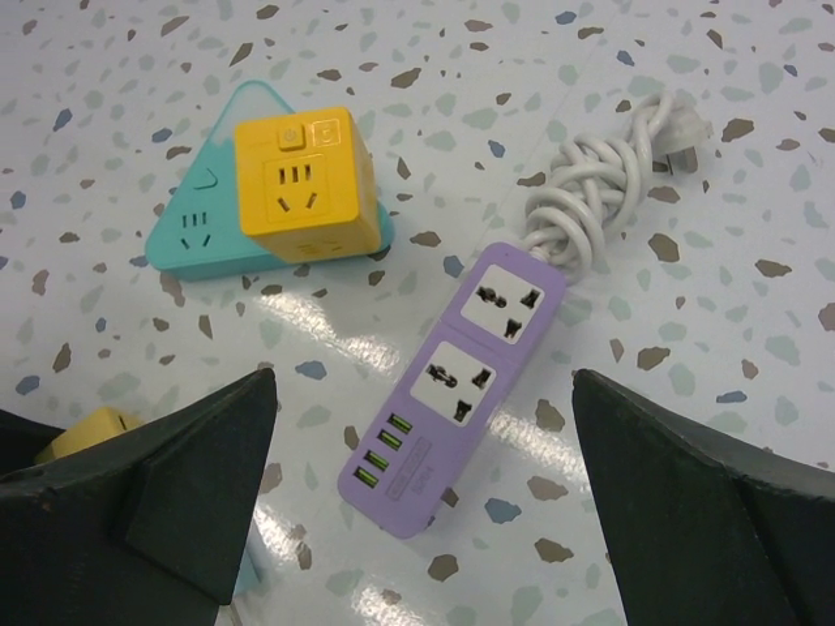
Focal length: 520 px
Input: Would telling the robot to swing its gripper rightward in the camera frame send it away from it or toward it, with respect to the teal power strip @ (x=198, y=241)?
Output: away from it
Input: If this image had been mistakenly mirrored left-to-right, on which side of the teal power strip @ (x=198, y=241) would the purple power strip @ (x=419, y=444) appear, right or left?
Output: left
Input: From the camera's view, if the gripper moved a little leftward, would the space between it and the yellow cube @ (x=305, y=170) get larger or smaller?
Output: smaller
